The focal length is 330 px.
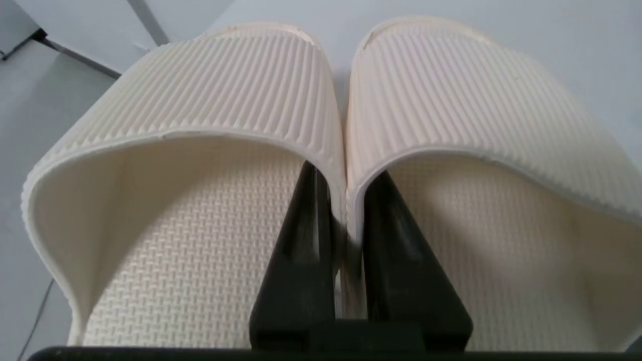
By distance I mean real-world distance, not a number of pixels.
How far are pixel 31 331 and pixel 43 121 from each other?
933mm

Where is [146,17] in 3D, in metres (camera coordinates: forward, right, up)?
(0.895, -0.472, 0.439)

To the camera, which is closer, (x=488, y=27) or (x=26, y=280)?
(x=488, y=27)

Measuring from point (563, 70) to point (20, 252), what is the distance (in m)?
1.719

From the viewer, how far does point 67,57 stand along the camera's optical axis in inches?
66.10

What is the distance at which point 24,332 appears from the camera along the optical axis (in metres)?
1.130

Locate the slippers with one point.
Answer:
(231, 100)

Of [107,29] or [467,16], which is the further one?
[107,29]

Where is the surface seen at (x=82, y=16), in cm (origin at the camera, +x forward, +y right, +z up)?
(118.5, -85.6, 58.4)

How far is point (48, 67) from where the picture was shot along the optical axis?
5.492 feet

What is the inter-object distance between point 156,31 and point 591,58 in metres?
1.010

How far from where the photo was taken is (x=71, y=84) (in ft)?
5.237

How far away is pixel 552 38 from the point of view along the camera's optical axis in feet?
0.839

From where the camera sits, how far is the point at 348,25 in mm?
281

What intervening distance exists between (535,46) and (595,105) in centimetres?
6.4

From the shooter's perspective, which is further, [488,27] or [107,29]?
[107,29]

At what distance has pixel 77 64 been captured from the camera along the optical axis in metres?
1.650

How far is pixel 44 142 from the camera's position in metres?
1.472
